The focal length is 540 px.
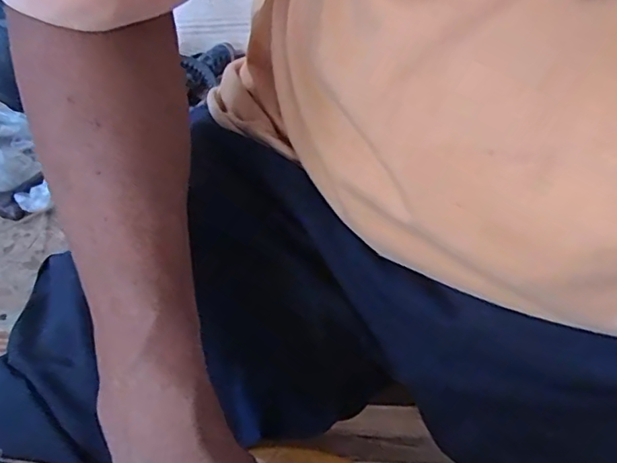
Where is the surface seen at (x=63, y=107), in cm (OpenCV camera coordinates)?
(-10.1, -5.2, 20.9)

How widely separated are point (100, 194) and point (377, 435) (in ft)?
1.107

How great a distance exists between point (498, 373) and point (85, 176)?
0.724 feet

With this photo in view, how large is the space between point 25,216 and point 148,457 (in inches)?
12.42

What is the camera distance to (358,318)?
304 millimetres

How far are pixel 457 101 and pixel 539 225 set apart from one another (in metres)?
0.052

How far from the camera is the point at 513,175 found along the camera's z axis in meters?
0.207

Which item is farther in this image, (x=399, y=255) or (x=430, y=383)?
(x=430, y=383)

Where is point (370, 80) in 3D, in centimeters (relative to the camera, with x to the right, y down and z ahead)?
(2.2, -5.7, 21.5)

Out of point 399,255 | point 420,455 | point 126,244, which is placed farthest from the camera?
point 420,455

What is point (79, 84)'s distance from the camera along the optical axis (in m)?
0.209

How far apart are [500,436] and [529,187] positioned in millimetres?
160

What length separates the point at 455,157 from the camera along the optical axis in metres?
0.213

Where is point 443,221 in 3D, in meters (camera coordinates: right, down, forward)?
(0.052, -0.004, 0.228)

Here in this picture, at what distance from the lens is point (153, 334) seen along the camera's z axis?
203 millimetres

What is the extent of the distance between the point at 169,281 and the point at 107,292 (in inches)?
1.05

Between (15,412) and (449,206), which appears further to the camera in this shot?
(15,412)

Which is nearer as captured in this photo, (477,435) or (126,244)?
(126,244)

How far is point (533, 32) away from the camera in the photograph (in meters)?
0.194

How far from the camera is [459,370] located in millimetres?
298

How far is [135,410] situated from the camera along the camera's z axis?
0.659 ft

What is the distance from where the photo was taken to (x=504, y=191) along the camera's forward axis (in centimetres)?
21.0

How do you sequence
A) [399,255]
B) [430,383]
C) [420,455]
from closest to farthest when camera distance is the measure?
[399,255], [430,383], [420,455]
